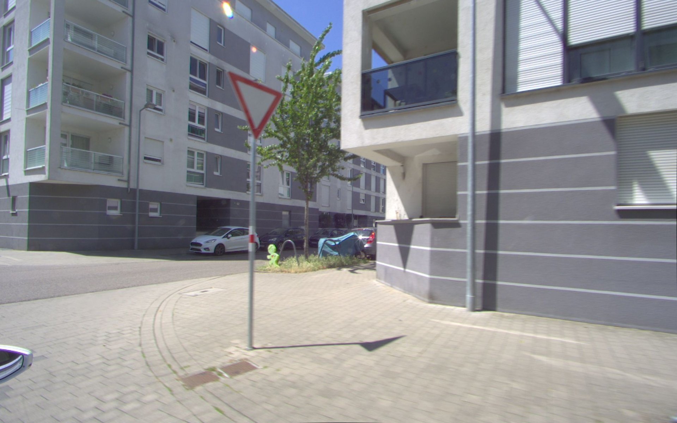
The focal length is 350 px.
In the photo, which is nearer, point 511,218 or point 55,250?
point 511,218

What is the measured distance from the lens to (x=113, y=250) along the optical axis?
55.3 ft

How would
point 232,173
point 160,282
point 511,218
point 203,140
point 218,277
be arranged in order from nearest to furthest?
1. point 511,218
2. point 160,282
3. point 218,277
4. point 203,140
5. point 232,173

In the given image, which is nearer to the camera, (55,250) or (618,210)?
(618,210)

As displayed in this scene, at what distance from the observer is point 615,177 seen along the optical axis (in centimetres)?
513

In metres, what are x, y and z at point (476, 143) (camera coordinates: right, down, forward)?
(2.36, -1.23, 5.93)

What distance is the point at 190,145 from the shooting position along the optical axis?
2133 cm

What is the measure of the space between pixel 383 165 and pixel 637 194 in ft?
17.7

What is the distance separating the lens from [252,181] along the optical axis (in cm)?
2602

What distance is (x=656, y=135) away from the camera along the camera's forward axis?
5.07 m

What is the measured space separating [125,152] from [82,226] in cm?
412

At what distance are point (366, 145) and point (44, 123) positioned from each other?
730 inches

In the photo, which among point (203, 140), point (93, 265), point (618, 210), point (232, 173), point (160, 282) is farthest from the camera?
point (232, 173)

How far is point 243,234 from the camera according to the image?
1923 cm

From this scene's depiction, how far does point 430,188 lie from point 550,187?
3832mm

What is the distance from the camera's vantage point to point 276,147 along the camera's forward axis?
13069 mm

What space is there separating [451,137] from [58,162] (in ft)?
56.8

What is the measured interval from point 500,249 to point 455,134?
2.13 m

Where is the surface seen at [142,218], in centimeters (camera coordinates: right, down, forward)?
(-1065, 1, 1883)

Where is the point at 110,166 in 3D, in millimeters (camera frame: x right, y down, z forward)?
(-11510, -2483, 17462)

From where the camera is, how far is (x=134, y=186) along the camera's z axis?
18.4 meters

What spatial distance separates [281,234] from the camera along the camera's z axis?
72.3 ft

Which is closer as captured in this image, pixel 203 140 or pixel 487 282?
pixel 487 282
